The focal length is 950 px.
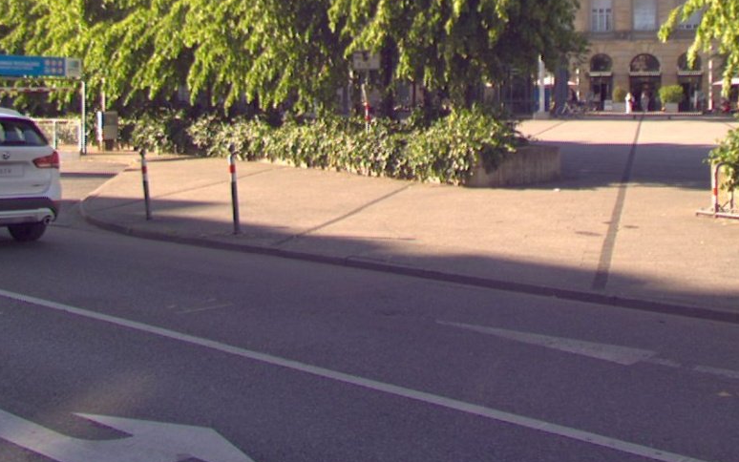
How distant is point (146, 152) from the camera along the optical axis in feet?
94.5

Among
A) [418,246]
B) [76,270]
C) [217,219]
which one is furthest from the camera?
[217,219]

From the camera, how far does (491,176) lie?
52.7ft

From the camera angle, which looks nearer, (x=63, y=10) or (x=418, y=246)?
(x=418, y=246)

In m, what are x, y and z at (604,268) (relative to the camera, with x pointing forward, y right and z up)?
(9.94, 2.42, -0.36)

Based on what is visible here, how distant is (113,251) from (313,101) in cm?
857

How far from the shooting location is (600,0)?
16220mm

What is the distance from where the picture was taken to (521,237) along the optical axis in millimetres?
12282

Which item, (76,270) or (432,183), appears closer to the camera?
(76,270)

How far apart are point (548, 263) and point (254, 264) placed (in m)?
3.23

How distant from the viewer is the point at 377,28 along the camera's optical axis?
55.1 feet

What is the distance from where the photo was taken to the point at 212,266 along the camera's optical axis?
11155mm

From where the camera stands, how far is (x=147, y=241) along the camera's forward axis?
12.5 metres

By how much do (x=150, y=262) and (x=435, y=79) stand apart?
7.50 m

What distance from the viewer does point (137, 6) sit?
25625 mm

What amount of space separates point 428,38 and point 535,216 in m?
3.99

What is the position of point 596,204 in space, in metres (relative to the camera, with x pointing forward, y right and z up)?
(15.55, 3.67, 0.43)

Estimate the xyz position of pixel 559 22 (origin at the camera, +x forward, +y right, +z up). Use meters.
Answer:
(16.72, 3.41, 3.60)

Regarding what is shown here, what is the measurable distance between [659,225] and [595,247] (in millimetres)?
1909

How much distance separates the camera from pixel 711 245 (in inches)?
447

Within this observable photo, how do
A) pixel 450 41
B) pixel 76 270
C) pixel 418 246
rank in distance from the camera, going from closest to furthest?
pixel 76 270, pixel 418 246, pixel 450 41

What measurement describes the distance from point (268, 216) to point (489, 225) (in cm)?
359
